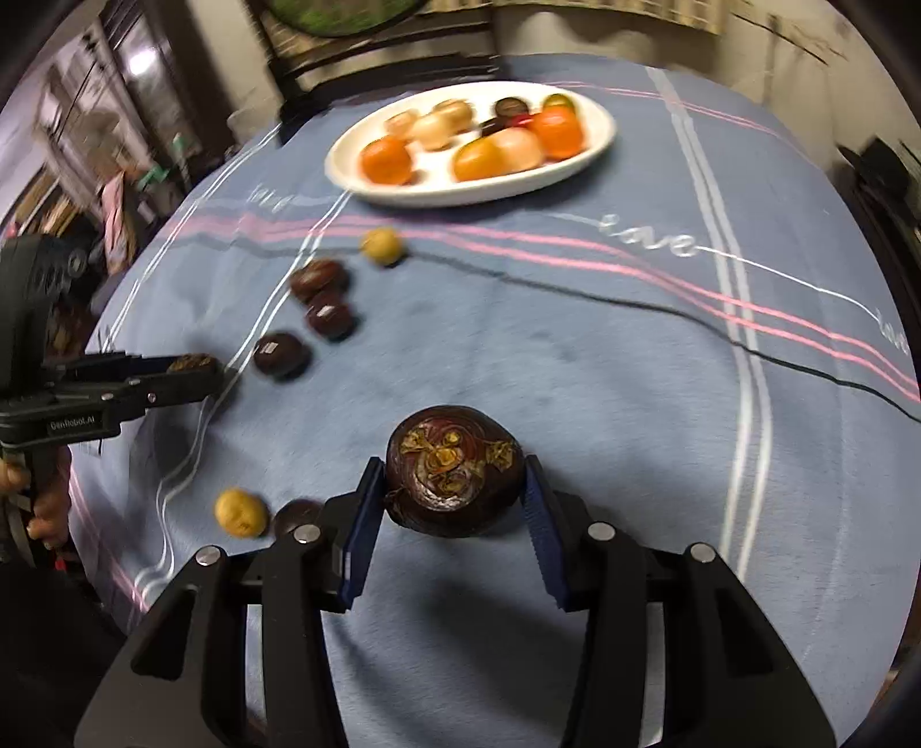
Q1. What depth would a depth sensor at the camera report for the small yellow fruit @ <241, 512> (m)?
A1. 0.145

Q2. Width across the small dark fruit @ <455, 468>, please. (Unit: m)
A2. 0.045

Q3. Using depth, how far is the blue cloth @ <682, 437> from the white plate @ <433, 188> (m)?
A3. 0.200

